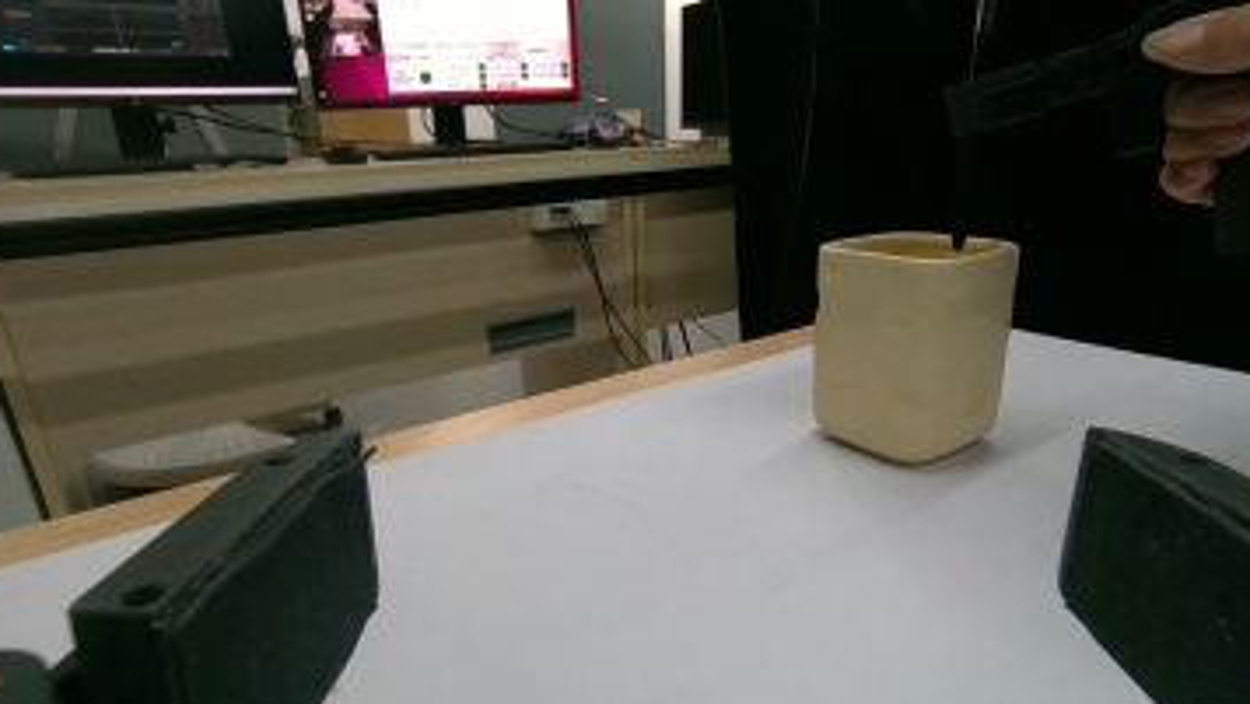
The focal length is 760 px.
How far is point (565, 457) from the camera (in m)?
0.43
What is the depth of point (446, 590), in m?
0.31
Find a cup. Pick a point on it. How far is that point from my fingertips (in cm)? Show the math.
Where the fingertips would meet: at (699, 467), depth ≈ 11.4 cm
Cup: at (915, 295), depth ≈ 36.6 cm
Forward = object depth − fingertip depth = 36.6 − 11.4 = 25.2 cm
Right of the fingertips ≈ 12.6 cm
Down from the fingertips ≈ -6.6 cm
Distance = √(forward² + right² + down²) = √(25.2² + 12.6² + (-6.6)²) = 28.9 cm
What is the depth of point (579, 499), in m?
0.39
